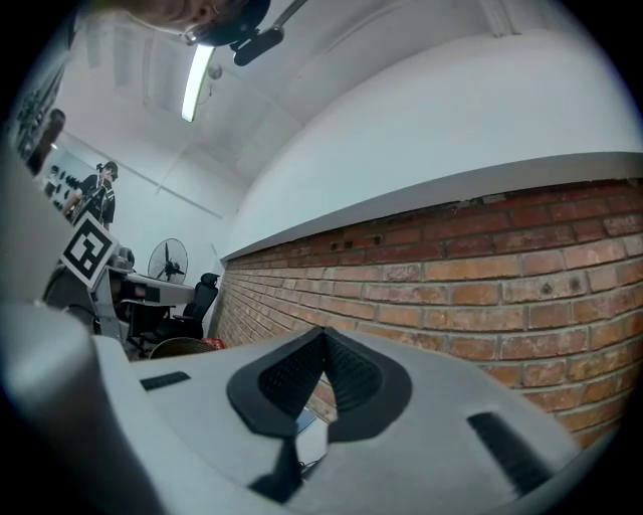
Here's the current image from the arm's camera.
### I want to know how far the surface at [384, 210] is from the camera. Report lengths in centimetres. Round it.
42 centimetres.

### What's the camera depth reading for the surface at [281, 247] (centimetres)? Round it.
98 centimetres.

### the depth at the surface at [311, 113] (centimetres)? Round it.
141 centimetres.

